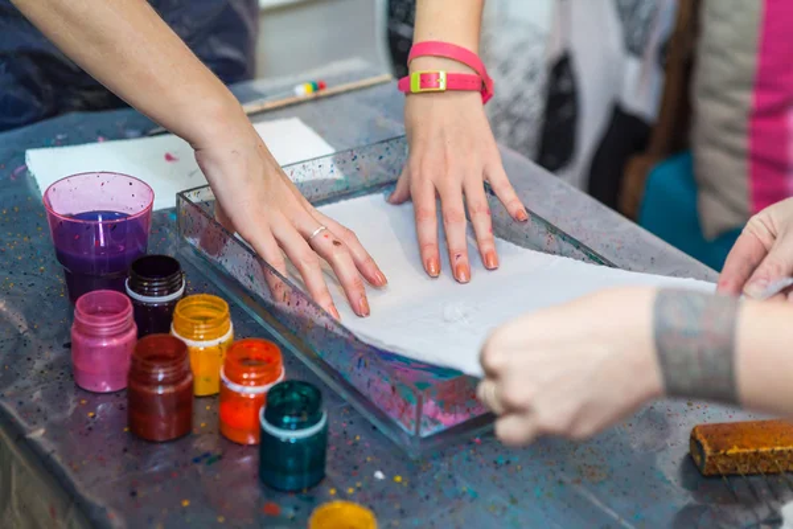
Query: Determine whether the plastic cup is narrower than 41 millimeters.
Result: No
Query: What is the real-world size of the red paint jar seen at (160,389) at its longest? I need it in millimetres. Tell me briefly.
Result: At its longest, the red paint jar seen at (160,389) measures roughly 83 millimeters.
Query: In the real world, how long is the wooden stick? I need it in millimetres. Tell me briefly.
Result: End to end, the wooden stick spans about 296 millimeters.
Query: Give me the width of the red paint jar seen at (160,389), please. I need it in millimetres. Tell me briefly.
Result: The real-world width of the red paint jar seen at (160,389) is close to 51 millimeters.
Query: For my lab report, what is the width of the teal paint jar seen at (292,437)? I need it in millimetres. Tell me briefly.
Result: The estimated width of the teal paint jar seen at (292,437) is 49 millimeters.
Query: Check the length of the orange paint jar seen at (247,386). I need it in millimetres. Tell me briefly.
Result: The overall length of the orange paint jar seen at (247,386) works out to 83 millimeters.
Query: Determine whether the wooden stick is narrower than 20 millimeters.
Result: Yes
